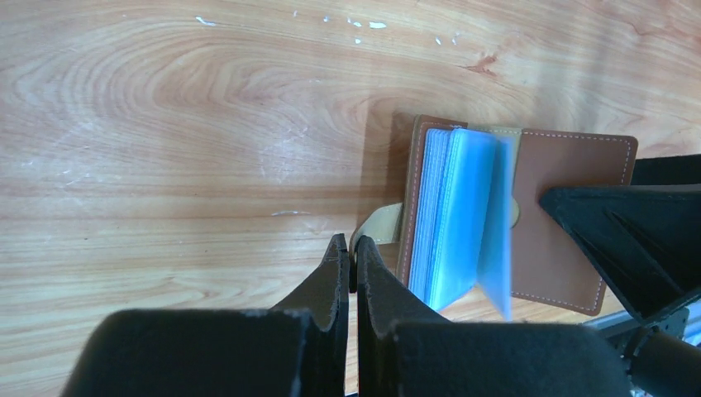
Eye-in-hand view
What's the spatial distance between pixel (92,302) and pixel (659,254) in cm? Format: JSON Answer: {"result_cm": 24.7}
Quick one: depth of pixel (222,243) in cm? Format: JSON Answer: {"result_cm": 16.4}
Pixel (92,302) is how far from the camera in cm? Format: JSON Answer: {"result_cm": 14.5}
